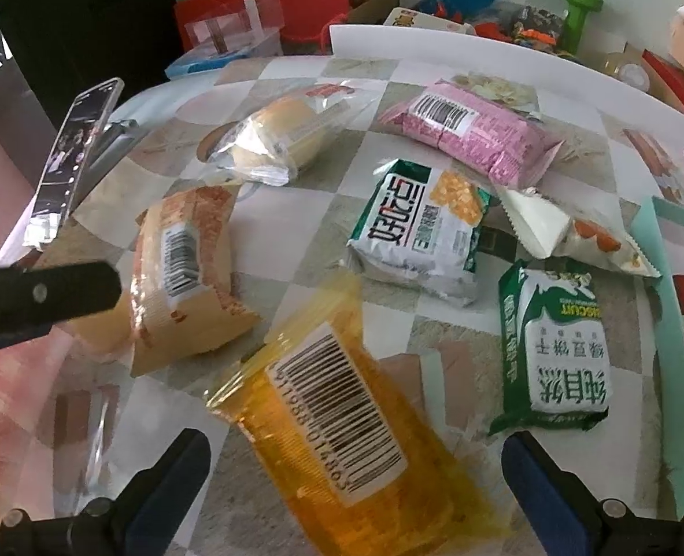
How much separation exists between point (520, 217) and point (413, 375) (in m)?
0.091

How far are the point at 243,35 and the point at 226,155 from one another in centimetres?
36.4

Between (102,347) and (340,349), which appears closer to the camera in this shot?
(340,349)

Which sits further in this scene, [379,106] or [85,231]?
[379,106]

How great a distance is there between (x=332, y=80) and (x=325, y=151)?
0.318ft

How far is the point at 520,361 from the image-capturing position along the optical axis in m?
0.122

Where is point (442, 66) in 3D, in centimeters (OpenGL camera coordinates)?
(8.8, 19.7, -27.6)

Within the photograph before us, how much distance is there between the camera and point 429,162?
21.6 cm

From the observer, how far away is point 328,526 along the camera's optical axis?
8.5cm

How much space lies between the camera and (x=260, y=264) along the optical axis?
7.22 inches

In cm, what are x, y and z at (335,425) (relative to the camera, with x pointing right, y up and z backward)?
(-0.2, -4.0, -9.2)

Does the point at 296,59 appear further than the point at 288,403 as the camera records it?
Yes

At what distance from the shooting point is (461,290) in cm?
14.8

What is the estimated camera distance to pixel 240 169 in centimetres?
20.0

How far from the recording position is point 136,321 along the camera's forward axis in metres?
0.139

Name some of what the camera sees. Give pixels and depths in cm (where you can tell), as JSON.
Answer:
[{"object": "teal-edged tray", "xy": [671, 326]}, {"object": "green dumbbell", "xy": [581, 7]}, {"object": "barcode", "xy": [365, 441], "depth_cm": 8.9}, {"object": "pink packet", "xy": [469, 126], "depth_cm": 18.8}, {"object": "small white-orange sachet", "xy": [573, 233], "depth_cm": 13.3}, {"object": "bagged bun", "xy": [269, 140], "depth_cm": 18.1}]

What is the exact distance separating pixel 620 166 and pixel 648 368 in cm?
16.4

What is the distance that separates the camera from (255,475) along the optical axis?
12.6cm
